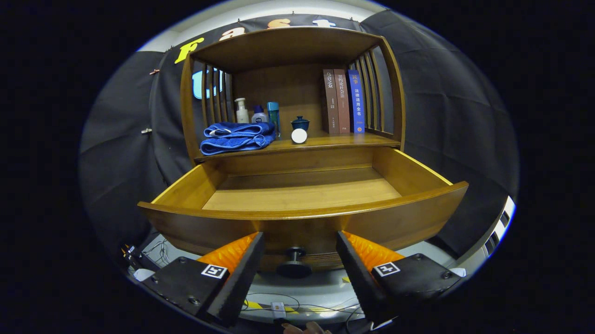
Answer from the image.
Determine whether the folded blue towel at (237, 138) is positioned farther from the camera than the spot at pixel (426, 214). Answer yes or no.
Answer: Yes.
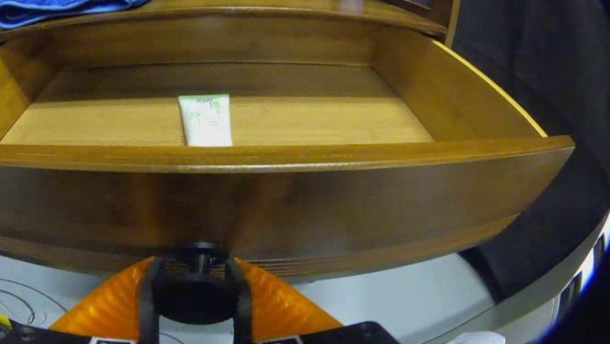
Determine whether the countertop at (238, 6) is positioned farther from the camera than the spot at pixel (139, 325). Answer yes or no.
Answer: Yes.
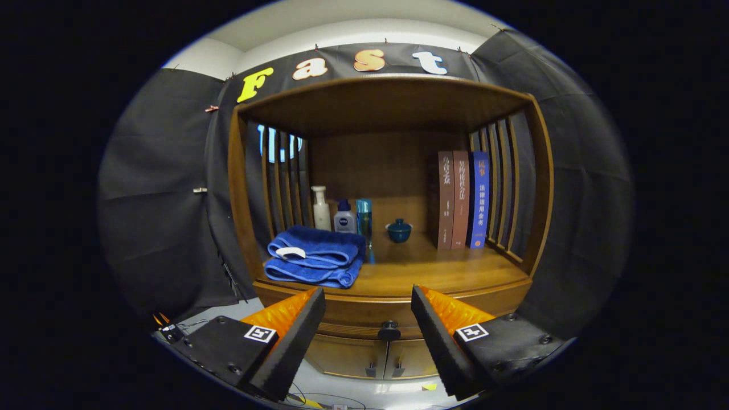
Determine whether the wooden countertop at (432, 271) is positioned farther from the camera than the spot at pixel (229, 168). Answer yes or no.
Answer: Yes.
